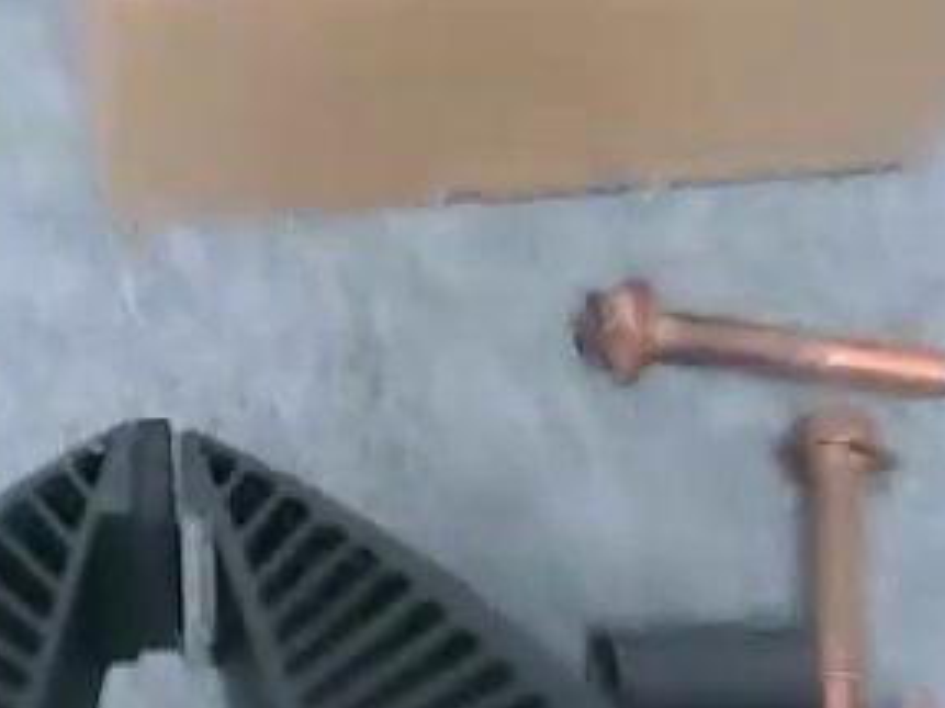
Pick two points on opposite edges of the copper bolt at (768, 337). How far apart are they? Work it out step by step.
Physical size ~ 7.0 cm
Endpoints: (577, 328), (916, 344)
Size in pixels = sqrt((916 - 577)**2 + (344 - 328)**2) = 339 px
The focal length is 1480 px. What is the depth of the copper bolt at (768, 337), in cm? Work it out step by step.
Distance from the camera = focal length * physical size / size in pixels = 1480 * 7.0 / 339 = 30.6 cm
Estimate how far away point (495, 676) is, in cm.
9.5
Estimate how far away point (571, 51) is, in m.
0.28
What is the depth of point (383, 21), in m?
0.26
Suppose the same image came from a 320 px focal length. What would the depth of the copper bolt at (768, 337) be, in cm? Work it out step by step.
Distance from the camera = focal length * physical size / size in pixels = 320 * 7.0 / 339 = 6.6 cm
